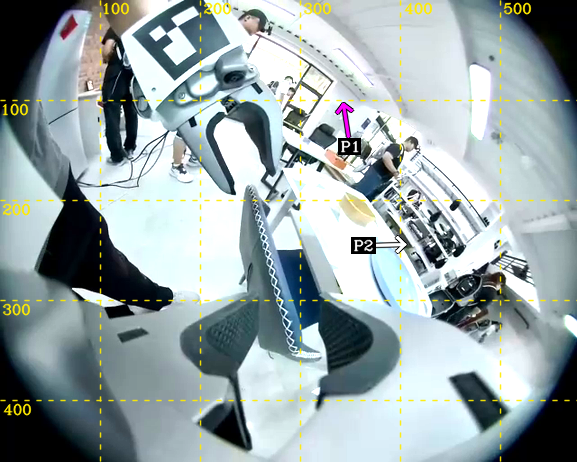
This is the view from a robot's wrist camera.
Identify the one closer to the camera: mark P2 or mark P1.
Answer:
mark P2
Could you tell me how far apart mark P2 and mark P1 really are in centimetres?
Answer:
around 460.0 cm
